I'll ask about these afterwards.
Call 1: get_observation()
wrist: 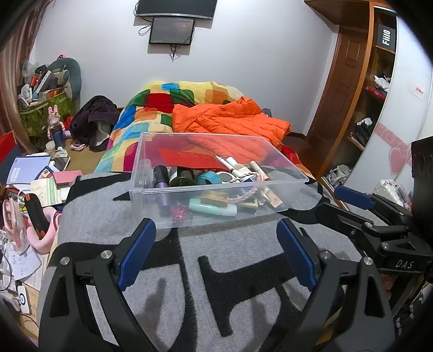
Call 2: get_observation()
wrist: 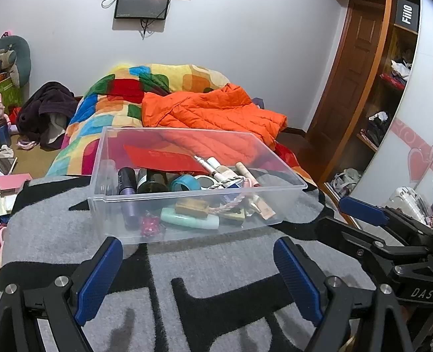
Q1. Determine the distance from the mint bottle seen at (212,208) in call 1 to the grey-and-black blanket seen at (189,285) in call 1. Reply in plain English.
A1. 10.0 centimetres or so.

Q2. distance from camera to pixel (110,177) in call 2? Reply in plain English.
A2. I'd say 27.3 centimetres.

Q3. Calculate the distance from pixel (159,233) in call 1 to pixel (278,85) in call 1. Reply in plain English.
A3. It comes to 214.6 centimetres.

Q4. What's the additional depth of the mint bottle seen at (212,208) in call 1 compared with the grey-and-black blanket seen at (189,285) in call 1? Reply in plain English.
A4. 5.7 centimetres behind.

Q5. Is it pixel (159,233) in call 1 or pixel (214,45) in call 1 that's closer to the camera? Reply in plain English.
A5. Pretty sure it's pixel (159,233) in call 1.

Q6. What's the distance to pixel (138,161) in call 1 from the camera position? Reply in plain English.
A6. It's roughly 19.7 centimetres from the lens.

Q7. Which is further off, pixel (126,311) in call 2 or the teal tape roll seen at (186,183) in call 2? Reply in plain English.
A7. The teal tape roll seen at (186,183) in call 2 is deeper.

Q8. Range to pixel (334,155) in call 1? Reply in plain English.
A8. About 127.6 centimetres.

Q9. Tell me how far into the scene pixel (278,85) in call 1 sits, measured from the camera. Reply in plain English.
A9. 176.2 centimetres, roughly.

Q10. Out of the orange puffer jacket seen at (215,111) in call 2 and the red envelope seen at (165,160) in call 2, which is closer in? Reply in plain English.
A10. The red envelope is in front.

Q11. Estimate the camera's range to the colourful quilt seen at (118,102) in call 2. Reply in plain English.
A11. About 68.8 centimetres from the camera.

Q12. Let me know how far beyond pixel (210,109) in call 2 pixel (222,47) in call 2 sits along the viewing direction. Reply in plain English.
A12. 88.9 centimetres farther.

